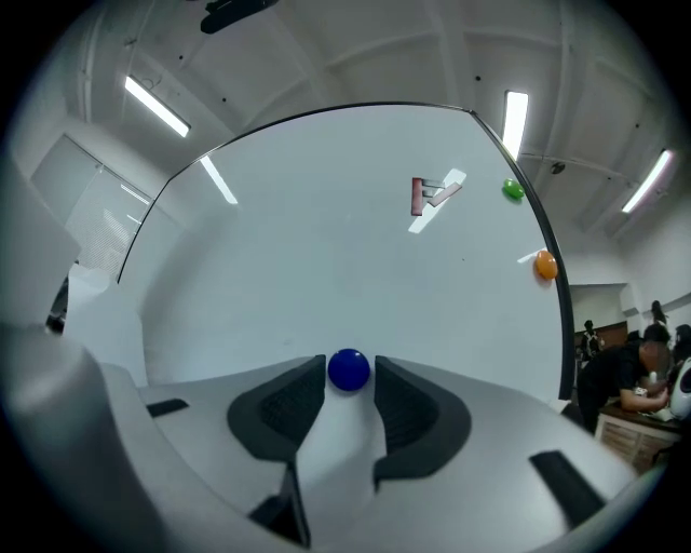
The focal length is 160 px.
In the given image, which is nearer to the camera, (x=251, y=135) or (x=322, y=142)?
(x=322, y=142)

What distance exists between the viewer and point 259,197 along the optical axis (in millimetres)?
203

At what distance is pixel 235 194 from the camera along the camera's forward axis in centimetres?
22.2

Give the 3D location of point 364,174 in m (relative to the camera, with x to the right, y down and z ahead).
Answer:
(0.021, -0.123, 0.179)

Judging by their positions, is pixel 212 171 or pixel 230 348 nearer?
pixel 230 348

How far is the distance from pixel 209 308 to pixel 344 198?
0.659 ft

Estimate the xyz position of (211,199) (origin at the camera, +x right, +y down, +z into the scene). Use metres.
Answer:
(-0.261, -0.147, 0.242)

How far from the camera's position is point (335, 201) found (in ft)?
0.56

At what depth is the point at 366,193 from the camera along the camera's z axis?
0.17 metres

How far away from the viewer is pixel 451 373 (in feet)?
0.32

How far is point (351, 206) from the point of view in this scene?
0.16 m

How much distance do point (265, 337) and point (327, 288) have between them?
0.07 m

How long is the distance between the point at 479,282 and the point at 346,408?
14.7 cm

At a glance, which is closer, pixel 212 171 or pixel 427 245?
pixel 427 245

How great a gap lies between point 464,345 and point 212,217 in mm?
365

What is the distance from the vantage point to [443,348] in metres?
0.10

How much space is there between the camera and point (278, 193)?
0.20 metres

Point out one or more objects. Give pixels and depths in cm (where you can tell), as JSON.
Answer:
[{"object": "desk", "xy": [631, 434]}, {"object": "magnet", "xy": [349, 369], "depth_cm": 11.4}]
